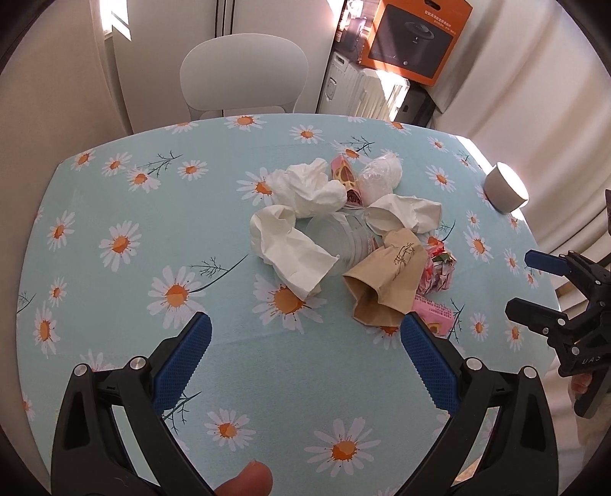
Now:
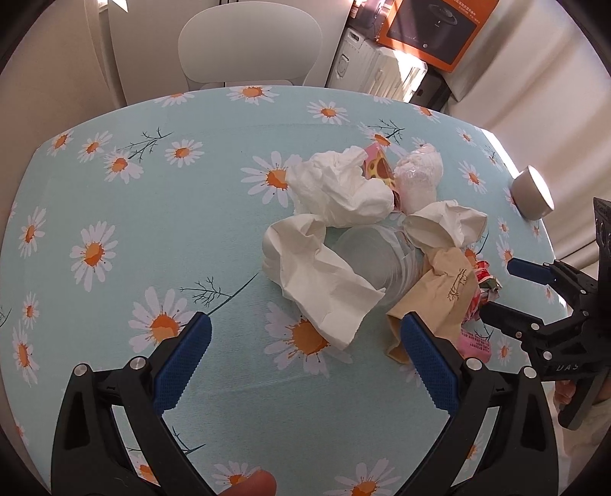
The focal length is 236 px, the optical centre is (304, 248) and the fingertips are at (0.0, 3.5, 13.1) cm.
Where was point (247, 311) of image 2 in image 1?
[239, 280]
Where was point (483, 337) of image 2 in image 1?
[446, 306]
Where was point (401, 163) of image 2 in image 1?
[363, 169]
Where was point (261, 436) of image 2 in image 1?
[248, 384]
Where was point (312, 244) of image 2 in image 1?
[284, 226]
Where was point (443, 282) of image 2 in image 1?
[389, 251]
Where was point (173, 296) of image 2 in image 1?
[184, 271]
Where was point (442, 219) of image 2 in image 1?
[391, 206]
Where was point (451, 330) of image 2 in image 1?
[405, 294]
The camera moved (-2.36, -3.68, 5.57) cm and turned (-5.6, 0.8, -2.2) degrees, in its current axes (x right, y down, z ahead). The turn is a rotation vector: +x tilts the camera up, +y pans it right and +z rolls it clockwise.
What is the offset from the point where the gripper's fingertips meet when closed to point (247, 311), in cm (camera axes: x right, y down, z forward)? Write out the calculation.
Same point in image 1: (239, 280)
Lens distortion: small
With the camera's turn undone = (239, 280) rotated by (5.6, -0.8, 2.2) degrees = (235, 254)
Disparity in y = 254 − 311 = -57 px
Pixels from centre = 254 − 248 = 6 px
Depth = (focal length × move down − pixels from centre × move ahead) ÷ disparity = (236 × (-3.68) − 6 × 5.57) ÷ (-57) = (-868.48 − 33.42) ÷ (-57) = -901.9 ÷ (-57) = 15.8 cm
Right of the camera ≈ -4.0 cm
Down from the camera ≈ 4.4 cm
Offset = (right, down, depth) − fingertips = (-4.0, 4.4, 15.8) − (0.0, 3.5, 13.1) = (-4.0, 0.9, 2.7) cm
Is that point where the fingertips would close? no
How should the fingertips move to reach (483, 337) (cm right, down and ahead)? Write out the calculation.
Same point in image 1: (446, 306)
Lens distortion: too large to triangulate
Depth ≈ 18.7 cm
Right of the camera ≈ 19.5 cm
Down from the camera ≈ 9.7 cm
Offset = (right, down, depth) − fingertips = (19.5, 9.7, 18.7) − (0.0, 3.5, 13.1) = (19.5, 6.2, 5.6) cm
Is that point where the fingertips would close? no
